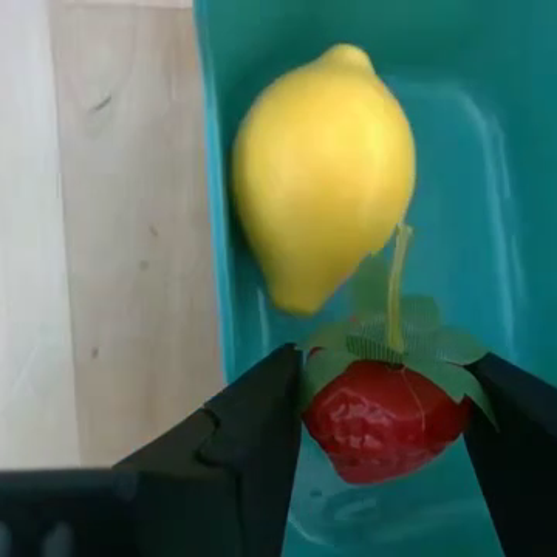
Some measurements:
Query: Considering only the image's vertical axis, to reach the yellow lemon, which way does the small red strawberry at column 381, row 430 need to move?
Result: Up
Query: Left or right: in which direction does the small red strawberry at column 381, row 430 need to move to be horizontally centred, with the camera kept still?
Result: Left
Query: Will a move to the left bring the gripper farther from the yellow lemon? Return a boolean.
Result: False
